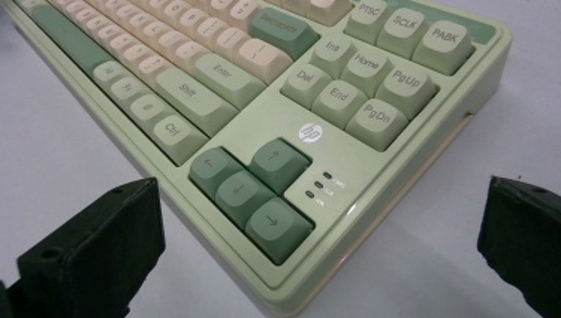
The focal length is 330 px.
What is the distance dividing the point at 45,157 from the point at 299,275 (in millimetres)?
177

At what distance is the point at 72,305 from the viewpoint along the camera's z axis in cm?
5.8

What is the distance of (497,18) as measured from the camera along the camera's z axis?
7.38 inches

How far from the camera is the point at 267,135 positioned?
0.14m

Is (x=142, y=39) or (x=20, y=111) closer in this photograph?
(x=142, y=39)

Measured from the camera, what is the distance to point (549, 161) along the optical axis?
0.13 meters

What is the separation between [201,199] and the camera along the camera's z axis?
129 millimetres

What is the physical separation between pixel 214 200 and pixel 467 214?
101 mm

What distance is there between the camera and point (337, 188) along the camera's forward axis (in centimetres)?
11.9

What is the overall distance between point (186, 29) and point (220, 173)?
10.9 cm

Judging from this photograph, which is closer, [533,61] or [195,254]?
[195,254]

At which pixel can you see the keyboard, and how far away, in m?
[273,121], 0.143 m

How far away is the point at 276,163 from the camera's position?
0.12 meters

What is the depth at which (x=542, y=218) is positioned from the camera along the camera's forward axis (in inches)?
2.62

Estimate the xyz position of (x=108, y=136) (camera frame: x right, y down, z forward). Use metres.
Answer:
(-0.101, -0.013, 0.194)

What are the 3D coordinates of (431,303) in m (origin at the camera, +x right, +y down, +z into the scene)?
(0.054, 0.052, 0.113)

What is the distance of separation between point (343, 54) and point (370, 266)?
0.296ft

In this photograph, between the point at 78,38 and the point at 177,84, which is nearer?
the point at 177,84
